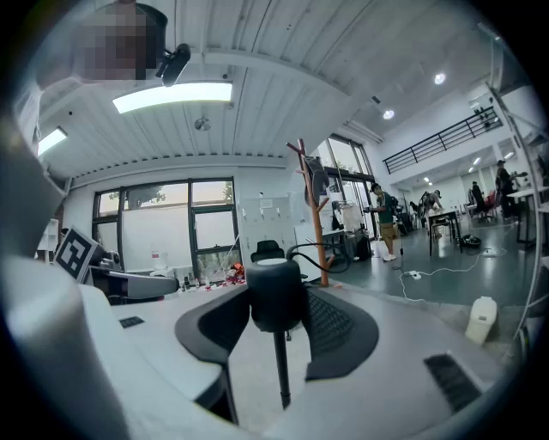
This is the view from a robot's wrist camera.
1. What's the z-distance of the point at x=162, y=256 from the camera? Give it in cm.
166.3 cm.
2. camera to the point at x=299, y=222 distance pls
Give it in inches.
95.9 in.
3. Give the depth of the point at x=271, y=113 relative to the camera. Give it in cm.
159.8 cm.
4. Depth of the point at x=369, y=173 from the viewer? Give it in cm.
482.6 cm.
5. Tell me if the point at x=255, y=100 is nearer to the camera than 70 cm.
No.
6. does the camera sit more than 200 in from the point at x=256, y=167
No.
